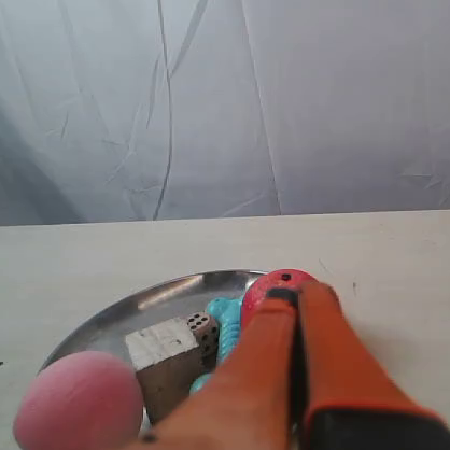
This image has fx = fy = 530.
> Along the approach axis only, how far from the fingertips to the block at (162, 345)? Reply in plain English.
The axial distance from the jaws to the block at (162, 345) is 246mm.
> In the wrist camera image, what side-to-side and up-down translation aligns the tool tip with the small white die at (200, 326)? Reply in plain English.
In the wrist camera view, aligning the jaws with the small white die at (200, 326) takes a move of 83mm left and 208mm down.
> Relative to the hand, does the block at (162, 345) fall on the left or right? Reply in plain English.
To grasp the block at (162, 345), the jaws have to slide left.
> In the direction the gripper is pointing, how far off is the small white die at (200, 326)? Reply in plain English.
The along-axis distance from the fingertips to the small white die at (200, 326) works out to 293mm.
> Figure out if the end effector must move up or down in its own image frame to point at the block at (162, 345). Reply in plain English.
The gripper, to aim squarely at the block at (162, 345), must move in the image down.
